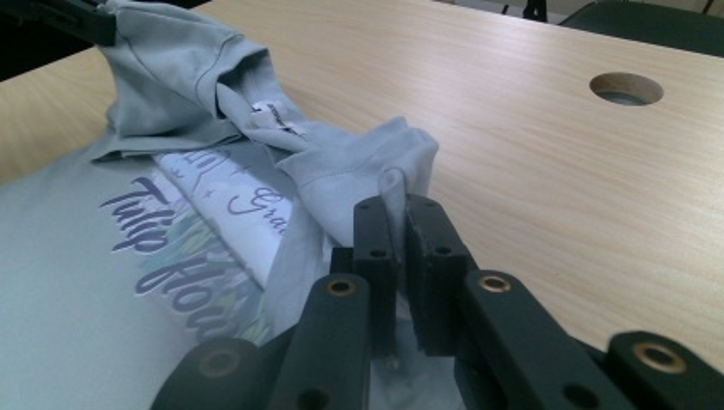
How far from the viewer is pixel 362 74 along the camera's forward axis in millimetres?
346

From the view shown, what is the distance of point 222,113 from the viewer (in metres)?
0.25

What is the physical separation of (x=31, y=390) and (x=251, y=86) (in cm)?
20.5

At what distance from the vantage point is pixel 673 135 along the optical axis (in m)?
0.25

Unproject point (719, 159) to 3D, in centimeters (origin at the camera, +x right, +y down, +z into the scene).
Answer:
(22.1, -2.8, 22.8)

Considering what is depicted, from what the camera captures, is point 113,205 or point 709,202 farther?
point 113,205

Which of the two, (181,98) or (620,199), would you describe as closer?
(620,199)

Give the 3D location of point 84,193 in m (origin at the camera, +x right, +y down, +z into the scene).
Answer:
(-0.202, -0.008, 0.268)

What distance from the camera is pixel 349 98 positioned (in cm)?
32.0

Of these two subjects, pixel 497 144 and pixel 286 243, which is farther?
pixel 497 144

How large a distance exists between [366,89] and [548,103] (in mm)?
148

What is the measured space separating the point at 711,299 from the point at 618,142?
116 mm

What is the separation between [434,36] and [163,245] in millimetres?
321

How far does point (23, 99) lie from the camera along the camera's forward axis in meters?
0.39

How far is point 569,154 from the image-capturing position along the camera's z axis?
0.24 meters

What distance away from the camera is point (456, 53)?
354mm

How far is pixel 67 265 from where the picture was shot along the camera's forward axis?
0.22m

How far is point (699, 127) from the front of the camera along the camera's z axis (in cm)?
25.0

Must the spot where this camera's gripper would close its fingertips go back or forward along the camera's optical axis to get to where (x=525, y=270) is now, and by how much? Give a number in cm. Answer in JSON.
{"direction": "forward", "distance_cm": 7.7}

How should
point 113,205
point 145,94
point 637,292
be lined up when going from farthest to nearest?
point 145,94, point 113,205, point 637,292

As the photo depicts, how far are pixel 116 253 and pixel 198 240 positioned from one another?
51 millimetres

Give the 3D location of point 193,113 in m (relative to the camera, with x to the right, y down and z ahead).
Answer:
(-0.131, -0.071, 0.289)

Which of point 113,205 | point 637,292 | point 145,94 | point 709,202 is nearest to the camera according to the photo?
point 637,292

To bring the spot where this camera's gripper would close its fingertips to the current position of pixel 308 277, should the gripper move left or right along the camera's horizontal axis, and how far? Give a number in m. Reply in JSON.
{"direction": "left", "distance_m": 0.034}

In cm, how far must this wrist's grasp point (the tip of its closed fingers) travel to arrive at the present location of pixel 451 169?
14.6

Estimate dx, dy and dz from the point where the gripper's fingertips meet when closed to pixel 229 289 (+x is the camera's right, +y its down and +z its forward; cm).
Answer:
(-8.0, 3.9, 8.7)

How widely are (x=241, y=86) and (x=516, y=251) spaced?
206 millimetres
